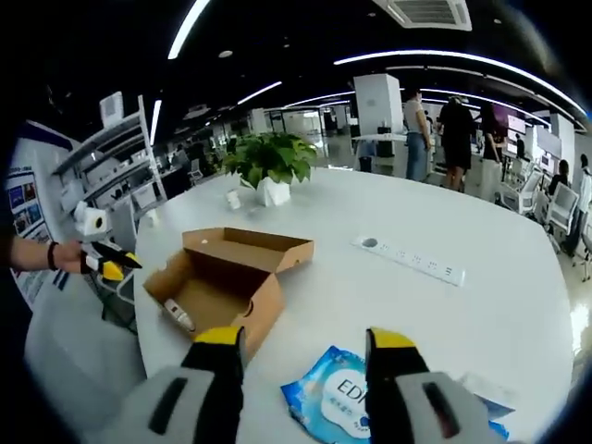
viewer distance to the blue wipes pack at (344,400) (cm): 17
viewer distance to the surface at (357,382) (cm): 19
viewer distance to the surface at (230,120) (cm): 485
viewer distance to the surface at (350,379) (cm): 19
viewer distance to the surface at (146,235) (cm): 79
